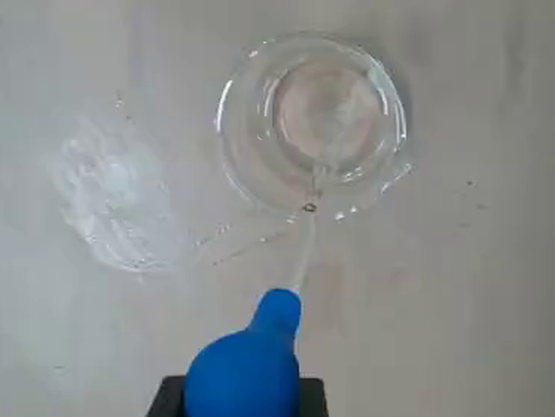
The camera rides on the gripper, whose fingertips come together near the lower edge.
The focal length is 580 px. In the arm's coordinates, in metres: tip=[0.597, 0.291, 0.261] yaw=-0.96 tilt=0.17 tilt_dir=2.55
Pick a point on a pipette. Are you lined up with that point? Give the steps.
Pipette: at (243, 405)
Where the gripper would land: (245, 404)
Gap right in the image ≈ 0.004 m
Gap up in the image ≈ 0.012 m
Image right, in the arm's axes = (cos(yaw), sin(yaw)) = (cos(-0.96), sin(-0.96)) = (0.574, -0.819)
Image up, in the arm's axes = (-sin(yaw), cos(yaw)) = (0.819, 0.574)
Move = gap right × image right + gap up × image up = 0.004 × (0.574, -0.819) + 0.012 × (0.819, 0.574) = (0.012, 0.004) m
New position = tip + move = (0.597, 0.291) + (0.012, 0.004) = (0.609, 0.295) m
Distance to move = √(0.012² + 0.004²) = 0.013 m
Lined up (within 0.02 m)? 0.013 < 0.02, so yes
